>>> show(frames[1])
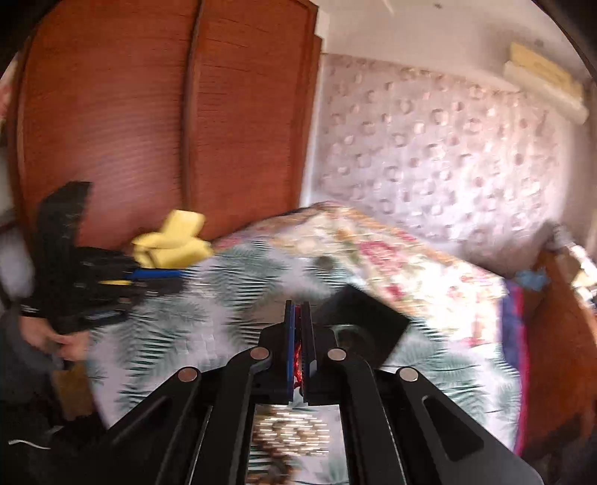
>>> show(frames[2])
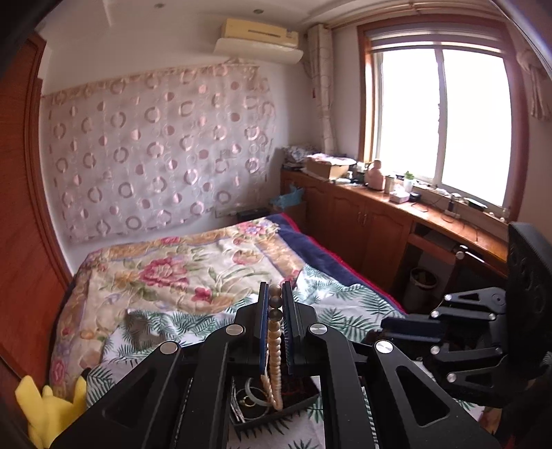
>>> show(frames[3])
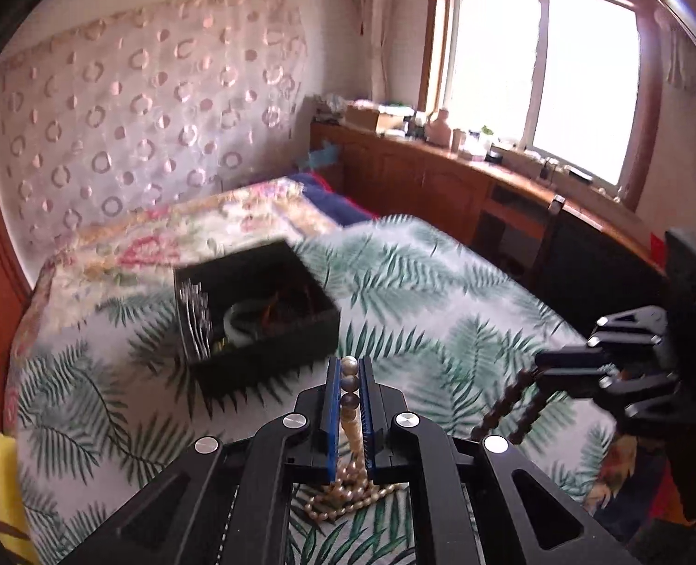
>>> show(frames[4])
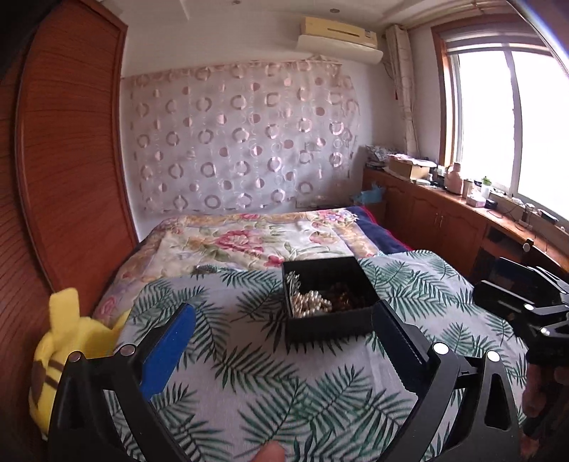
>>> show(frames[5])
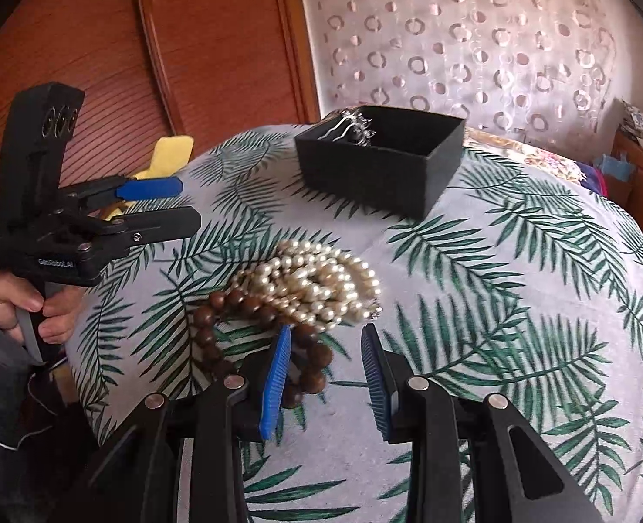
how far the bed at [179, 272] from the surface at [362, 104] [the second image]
Straight line: 200.5 cm.

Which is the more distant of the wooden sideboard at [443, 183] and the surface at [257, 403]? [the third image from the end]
Farther: the wooden sideboard at [443, 183]

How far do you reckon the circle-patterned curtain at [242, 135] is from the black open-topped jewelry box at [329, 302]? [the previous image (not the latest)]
They're about 192.7 cm apart.

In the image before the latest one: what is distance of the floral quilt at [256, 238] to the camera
Looks like 120.8 cm.

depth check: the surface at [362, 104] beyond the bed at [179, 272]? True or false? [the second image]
True

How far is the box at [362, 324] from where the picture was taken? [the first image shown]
About 35.4 cm.

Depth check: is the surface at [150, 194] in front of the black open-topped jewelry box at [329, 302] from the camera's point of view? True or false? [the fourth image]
False

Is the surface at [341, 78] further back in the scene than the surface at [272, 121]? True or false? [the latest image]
True

